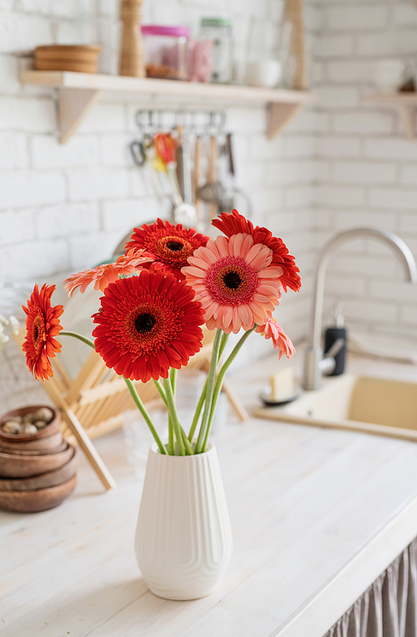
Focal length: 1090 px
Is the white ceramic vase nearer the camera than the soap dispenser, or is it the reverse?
The white ceramic vase
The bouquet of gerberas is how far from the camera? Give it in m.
1.27 m
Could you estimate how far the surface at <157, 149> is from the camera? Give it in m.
2.02 m
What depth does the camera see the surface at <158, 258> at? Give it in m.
1.34 m
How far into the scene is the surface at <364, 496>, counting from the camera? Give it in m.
1.68 m
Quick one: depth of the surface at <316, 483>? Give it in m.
1.73 m
